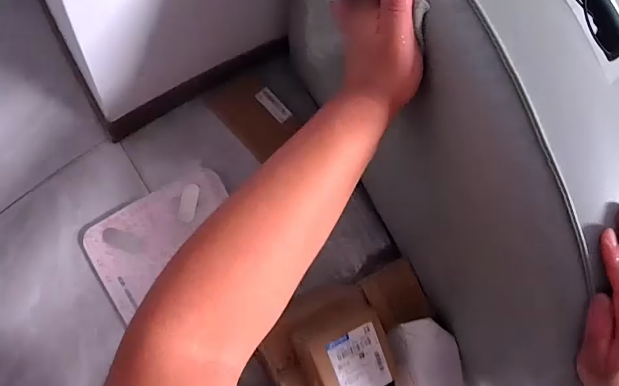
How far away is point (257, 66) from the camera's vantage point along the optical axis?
0.800 m

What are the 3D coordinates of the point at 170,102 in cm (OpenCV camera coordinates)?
(-25.9, -17.9, 72.3)

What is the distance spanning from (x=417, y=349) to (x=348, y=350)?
0.406 ft

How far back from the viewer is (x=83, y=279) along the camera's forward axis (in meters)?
0.635

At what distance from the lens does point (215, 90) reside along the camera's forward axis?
780 millimetres

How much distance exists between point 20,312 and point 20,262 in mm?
94

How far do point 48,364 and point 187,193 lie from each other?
429 millimetres

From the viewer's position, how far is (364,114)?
12.48 inches

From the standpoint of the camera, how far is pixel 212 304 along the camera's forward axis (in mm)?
263

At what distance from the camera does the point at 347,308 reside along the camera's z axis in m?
0.590

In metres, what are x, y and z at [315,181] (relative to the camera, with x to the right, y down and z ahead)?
(0.004, -0.008, 0.301)

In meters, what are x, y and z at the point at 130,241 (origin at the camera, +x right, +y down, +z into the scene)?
(-0.309, 0.078, 0.649)

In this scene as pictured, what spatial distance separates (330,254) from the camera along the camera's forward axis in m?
0.733

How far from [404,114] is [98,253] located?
55.6 cm

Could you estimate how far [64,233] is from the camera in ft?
2.059

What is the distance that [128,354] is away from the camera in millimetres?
245

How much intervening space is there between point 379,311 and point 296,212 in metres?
0.376
